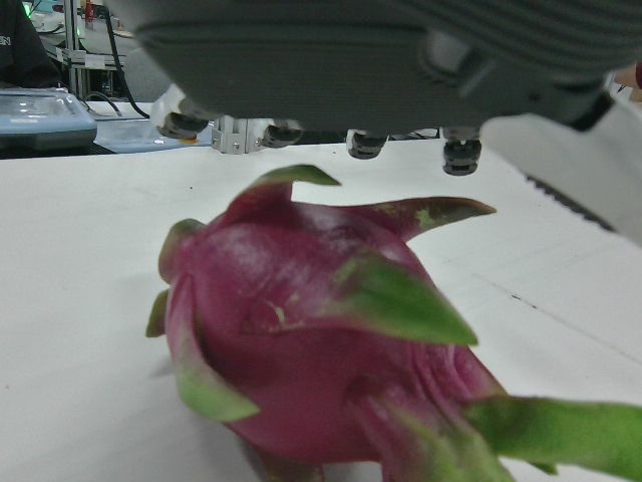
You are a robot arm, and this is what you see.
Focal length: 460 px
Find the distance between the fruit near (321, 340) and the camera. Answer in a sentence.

The distance between the camera and the fruit near (321, 340) comes out to 12.6 cm.

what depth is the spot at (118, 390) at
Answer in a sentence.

The distance between the camera and the spot at (118, 390) comes out to 21.0 cm.

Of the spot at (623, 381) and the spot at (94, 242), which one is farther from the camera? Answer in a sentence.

Measured from the camera, the farther of the spot at (94, 242) and the spot at (623, 381) is the spot at (94, 242).

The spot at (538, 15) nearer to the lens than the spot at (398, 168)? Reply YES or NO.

YES

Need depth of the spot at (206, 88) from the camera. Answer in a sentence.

The picture puts the spot at (206, 88) at a depth of 9.0 cm.

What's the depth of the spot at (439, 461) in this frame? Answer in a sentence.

The distance from the camera to the spot at (439, 461) is 11.2 cm.

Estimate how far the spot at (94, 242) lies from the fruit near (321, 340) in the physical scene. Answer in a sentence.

The fruit near (321, 340) and the spot at (94, 242) are 26.0 cm apart.

